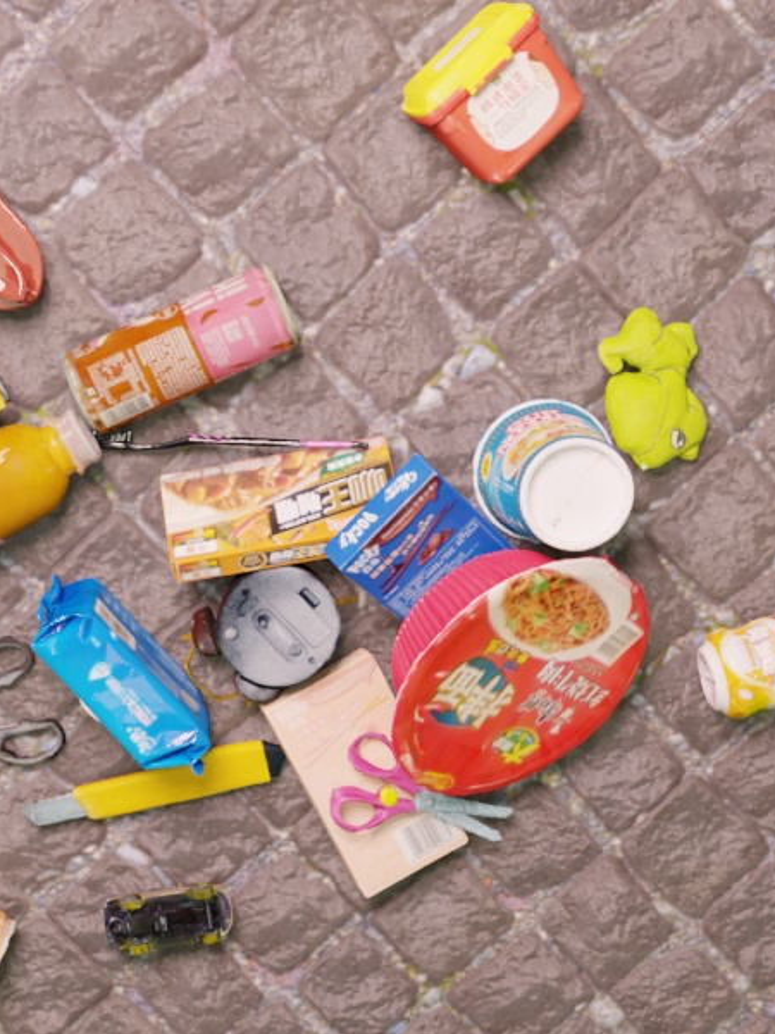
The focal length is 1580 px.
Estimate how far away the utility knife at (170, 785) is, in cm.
110.7
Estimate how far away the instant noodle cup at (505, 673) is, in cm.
103.6
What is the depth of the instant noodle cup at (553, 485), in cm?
101.7
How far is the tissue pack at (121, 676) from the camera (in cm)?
105.1
